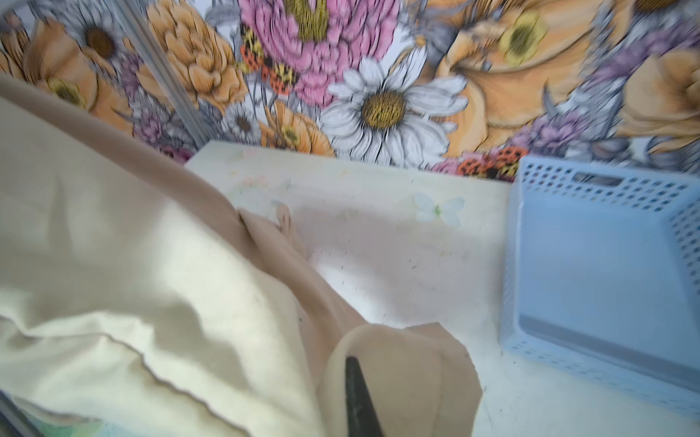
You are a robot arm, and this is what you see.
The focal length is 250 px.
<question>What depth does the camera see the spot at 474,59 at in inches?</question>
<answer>16.6 inches</answer>
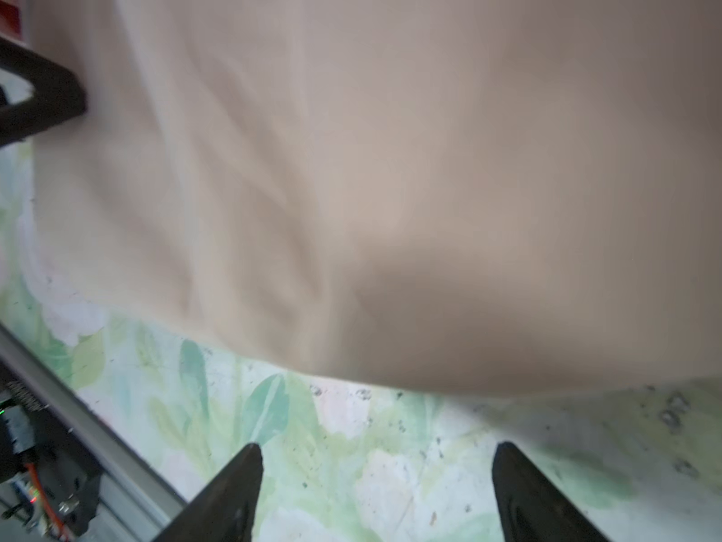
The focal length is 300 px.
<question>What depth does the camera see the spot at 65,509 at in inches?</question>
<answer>9.5 inches</answer>
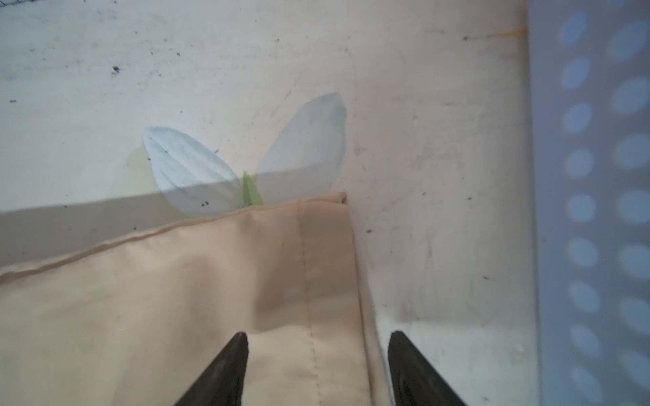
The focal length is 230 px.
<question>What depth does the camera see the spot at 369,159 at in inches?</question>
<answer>4.3 inches</answer>
